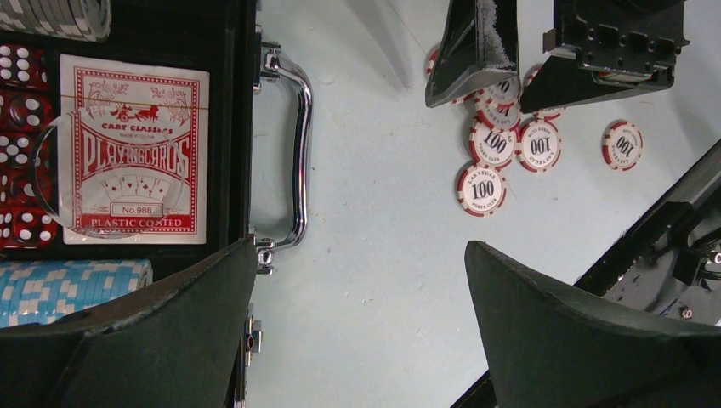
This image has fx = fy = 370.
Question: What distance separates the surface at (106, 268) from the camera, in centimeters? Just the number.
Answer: 17.4

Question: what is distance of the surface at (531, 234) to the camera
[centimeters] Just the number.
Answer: 28.5

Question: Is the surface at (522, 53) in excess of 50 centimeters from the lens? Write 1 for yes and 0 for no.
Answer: 0

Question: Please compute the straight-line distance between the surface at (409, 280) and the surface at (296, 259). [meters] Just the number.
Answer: 0.082

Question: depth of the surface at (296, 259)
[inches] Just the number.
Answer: 9.2

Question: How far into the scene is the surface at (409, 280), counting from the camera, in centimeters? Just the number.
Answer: 25.9

